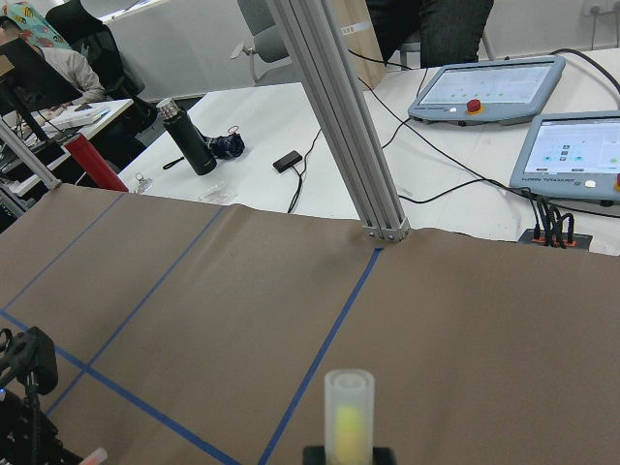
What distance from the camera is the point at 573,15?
6.668ft

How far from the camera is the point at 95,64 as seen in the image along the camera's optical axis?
2901mm

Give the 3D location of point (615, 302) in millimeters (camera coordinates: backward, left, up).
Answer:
(-487, -334, -79)

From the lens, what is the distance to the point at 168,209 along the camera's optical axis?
102.9 cm

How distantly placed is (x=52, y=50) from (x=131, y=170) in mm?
1580

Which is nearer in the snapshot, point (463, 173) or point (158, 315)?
point (158, 315)

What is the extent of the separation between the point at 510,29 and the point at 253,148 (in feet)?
5.39

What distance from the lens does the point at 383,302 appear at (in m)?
0.61

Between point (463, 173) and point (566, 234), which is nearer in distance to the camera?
point (566, 234)

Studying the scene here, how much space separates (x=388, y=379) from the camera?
0.53 m

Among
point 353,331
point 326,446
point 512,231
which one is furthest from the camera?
point 512,231

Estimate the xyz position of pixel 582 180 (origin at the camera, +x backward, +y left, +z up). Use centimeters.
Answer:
(-72.5, -44.3, 8.2)

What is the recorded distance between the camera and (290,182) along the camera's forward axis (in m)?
1.12

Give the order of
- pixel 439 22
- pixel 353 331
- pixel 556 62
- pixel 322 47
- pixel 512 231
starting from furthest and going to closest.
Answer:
pixel 439 22 > pixel 556 62 > pixel 512 231 > pixel 353 331 > pixel 322 47

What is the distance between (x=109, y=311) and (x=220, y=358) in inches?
12.31

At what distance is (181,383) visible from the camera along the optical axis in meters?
0.65

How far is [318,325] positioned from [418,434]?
20.4 cm

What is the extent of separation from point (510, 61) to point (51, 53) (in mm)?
2548

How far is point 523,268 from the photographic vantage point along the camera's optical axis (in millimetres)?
562

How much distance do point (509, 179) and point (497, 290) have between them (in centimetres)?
34.8

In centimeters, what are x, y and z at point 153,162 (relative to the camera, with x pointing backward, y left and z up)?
(-153.5, 53.8, 23.5)

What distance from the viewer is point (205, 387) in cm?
62.6

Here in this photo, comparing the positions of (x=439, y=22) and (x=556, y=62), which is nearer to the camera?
(x=556, y=62)
